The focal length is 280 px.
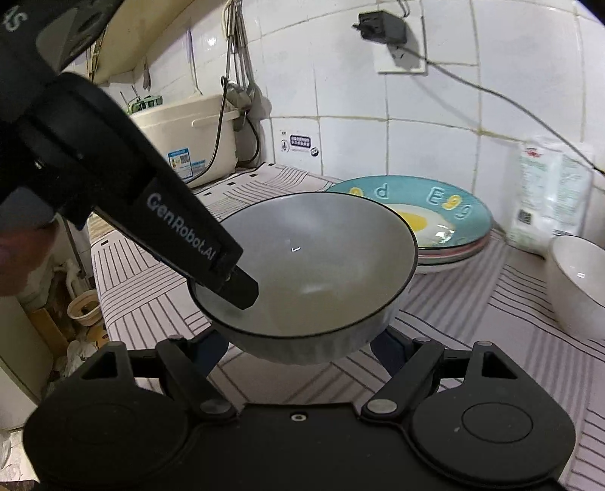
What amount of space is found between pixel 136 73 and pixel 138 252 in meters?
1.426

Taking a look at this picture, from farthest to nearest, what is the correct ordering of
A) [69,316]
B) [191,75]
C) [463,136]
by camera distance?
[69,316]
[191,75]
[463,136]

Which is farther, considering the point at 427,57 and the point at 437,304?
the point at 427,57

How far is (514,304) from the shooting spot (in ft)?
0.660

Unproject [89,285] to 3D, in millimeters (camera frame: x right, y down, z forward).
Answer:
(-1418, 146, 1521)

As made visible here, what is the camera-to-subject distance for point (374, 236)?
154mm

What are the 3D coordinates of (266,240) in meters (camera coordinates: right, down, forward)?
(-0.019, -0.015, 0.173)

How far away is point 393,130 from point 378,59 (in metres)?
0.120

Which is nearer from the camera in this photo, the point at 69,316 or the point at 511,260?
the point at 511,260

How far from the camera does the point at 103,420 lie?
4.3 centimetres

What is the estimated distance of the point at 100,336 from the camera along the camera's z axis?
50.81 inches

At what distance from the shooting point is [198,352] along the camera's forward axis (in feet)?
0.341

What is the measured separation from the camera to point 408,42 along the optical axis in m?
0.274

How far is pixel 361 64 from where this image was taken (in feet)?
1.156

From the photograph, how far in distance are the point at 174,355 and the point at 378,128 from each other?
0.442 m

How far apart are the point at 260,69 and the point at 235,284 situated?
23.45 inches

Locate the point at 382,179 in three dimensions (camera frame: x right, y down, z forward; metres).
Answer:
(0.118, -0.117, 0.360)

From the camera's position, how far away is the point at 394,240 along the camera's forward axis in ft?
0.466

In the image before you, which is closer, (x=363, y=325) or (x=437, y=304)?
(x=363, y=325)

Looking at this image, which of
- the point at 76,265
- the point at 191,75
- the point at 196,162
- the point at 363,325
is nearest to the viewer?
the point at 363,325

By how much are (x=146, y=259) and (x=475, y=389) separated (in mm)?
383

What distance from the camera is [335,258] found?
168mm

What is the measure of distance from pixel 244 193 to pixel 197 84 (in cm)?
54.1
